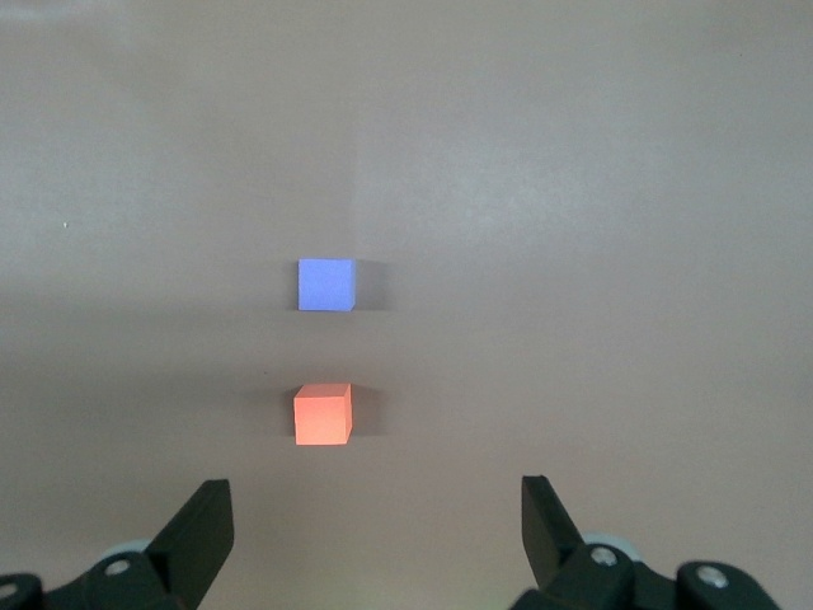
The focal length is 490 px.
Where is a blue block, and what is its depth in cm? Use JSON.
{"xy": [325, 278], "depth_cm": 56.9}
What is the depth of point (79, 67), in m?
0.60
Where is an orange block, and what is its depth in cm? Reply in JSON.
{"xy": [323, 407], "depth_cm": 59.4}
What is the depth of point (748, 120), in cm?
59.9
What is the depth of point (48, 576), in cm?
69.7
